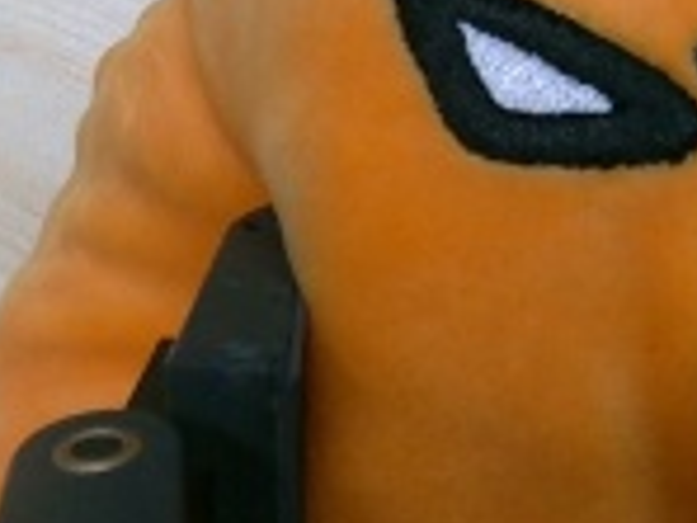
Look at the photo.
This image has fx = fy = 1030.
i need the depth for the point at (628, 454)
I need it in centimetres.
8.3 centimetres
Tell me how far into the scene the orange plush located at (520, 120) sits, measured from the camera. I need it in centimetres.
8.4 centimetres
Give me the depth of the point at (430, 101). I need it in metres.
0.085 metres
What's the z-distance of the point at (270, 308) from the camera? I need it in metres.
0.083 metres
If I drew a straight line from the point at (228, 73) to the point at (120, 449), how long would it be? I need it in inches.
1.6 inches
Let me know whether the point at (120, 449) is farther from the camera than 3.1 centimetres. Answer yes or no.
yes
